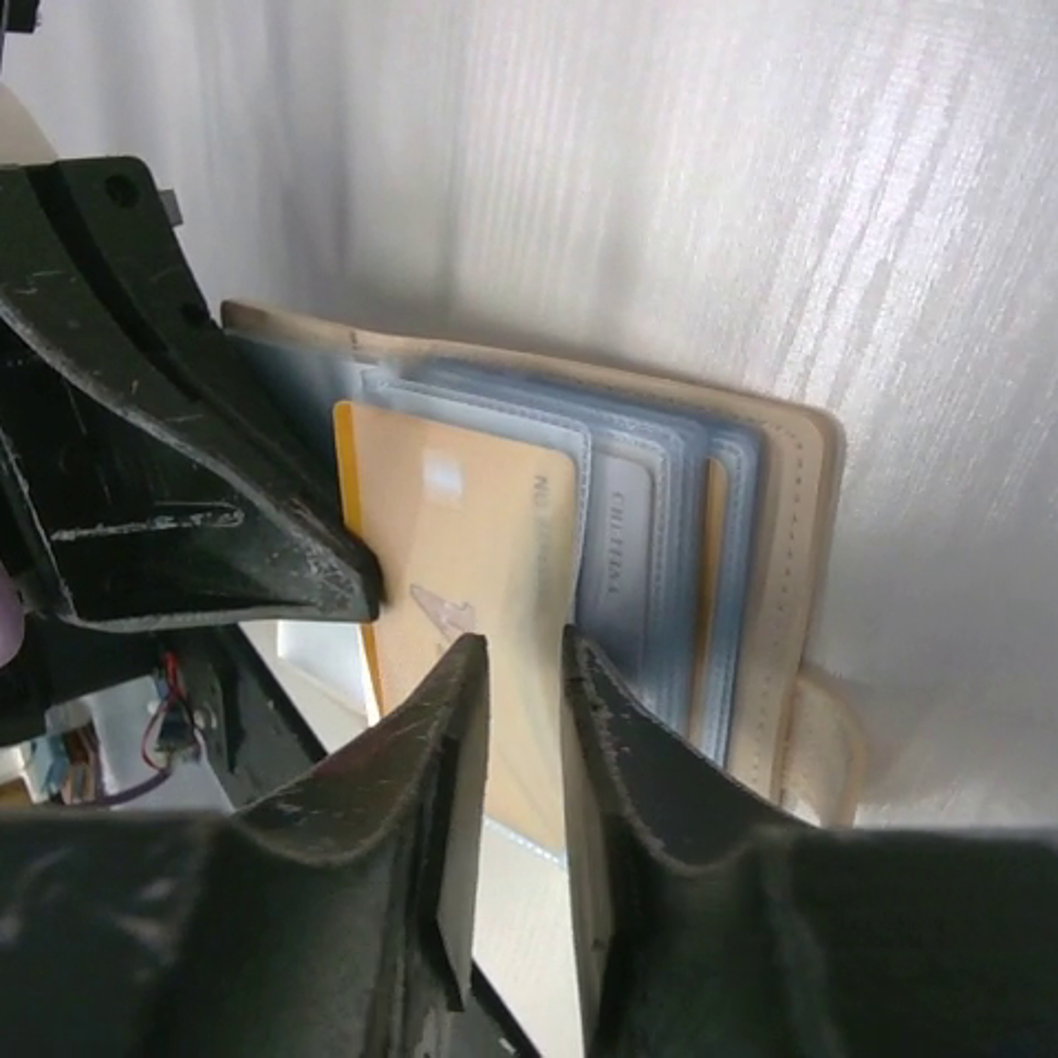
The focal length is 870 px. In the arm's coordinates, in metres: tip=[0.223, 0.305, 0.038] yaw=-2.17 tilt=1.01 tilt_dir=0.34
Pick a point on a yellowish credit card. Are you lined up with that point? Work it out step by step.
Yellowish credit card: at (448, 541)
Spot straight below the gripper: (543, 646)
Offset right in the picture ≈ -0.022 m
Offset up in the picture ≈ 0.014 m
Picture right, in the arm's axes = (cos(yaw), sin(yaw)) = (cos(-2.17), sin(-2.17)) = (-0.564, -0.826)
Picture up, in the arm's axes = (-sin(yaw), cos(yaw)) = (0.826, -0.564)
Move = offset right × picture right + offset up × picture up = -0.022 × (-0.564, -0.826) + 0.014 × (0.826, -0.564) = (0.024, 0.010) m
New position = tip + move = (0.223, 0.305) + (0.024, 0.010) = (0.247, 0.315) m
Length of the move = √(0.024² + 0.010²) = 0.026 m
Lined up (within 0.02 m)? 0.026 ≥ 0.02, so no
